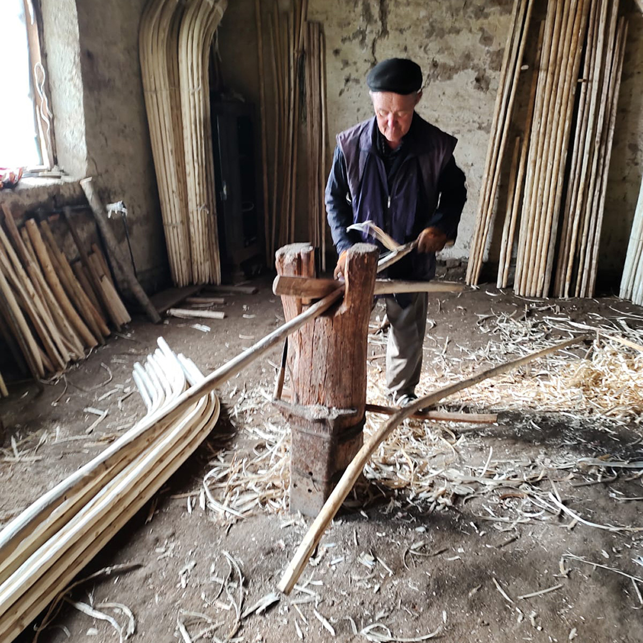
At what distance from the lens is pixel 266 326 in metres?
4.57

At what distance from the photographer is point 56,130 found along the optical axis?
14.6 feet

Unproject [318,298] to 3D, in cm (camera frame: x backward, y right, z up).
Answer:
(-188, -1, 8)

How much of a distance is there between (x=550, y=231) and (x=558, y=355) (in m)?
1.68

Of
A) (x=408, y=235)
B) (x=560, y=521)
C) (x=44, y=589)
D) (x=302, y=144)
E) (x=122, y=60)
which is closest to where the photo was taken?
(x=44, y=589)

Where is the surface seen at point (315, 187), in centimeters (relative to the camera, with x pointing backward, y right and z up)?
(-582, -6, 146)

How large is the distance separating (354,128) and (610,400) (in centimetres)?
215

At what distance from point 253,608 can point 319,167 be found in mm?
4754

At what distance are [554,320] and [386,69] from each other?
3089 mm

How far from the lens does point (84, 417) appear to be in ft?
10.4

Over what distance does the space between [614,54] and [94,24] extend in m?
4.33

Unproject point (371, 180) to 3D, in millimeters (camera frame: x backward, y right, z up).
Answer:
(-2580, 240, 682)

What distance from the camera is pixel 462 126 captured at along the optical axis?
17.5 ft

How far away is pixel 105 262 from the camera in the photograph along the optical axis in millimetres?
4477

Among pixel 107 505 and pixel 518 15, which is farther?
pixel 518 15

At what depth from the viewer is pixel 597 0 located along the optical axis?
4.53 m

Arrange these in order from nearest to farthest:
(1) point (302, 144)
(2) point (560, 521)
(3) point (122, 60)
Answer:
(2) point (560, 521), (3) point (122, 60), (1) point (302, 144)

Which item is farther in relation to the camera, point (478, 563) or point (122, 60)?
point (122, 60)

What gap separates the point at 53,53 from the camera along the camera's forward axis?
13.9ft

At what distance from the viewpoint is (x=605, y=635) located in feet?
5.65

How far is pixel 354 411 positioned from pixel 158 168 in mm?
3886

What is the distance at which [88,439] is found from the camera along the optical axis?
115 inches

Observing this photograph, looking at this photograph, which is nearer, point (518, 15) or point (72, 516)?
point (72, 516)
